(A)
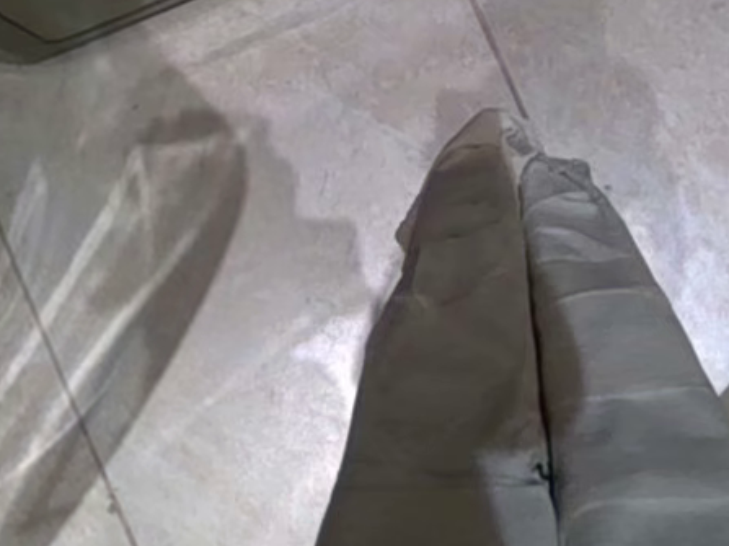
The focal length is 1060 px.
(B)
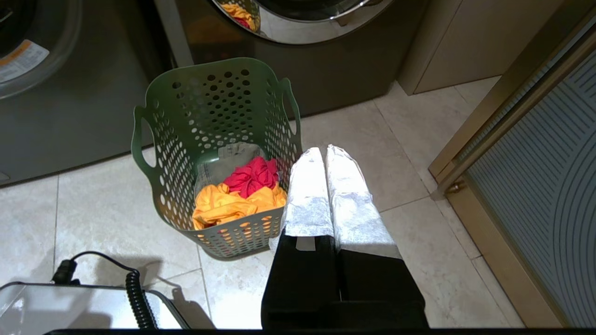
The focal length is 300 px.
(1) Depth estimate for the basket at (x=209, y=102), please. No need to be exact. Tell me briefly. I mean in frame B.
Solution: Looks like 78 cm.
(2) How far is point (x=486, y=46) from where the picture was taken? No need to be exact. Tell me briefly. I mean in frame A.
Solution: 68 cm.
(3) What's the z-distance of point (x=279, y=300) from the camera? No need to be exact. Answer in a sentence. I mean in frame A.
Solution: I'd estimate 70 cm.
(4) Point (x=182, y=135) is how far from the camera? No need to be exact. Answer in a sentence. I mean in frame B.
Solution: Point (x=182, y=135) sits about 79 cm away.
